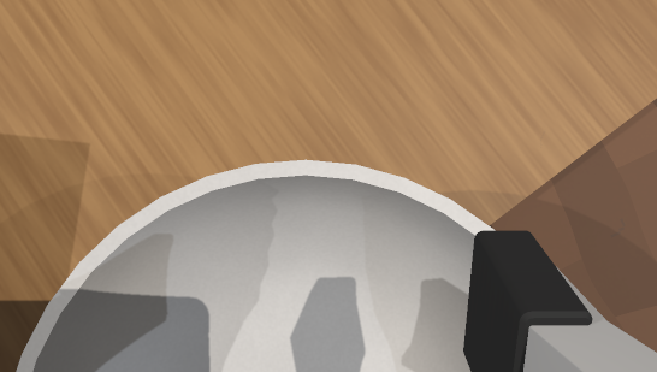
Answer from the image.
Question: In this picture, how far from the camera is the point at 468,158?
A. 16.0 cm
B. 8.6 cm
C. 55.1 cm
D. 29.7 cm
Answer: A

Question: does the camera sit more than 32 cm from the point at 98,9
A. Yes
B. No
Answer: B

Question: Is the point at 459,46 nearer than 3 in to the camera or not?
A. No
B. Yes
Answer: A

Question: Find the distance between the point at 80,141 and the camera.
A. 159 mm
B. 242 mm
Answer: A

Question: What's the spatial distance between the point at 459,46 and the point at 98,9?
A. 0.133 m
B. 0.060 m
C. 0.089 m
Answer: C

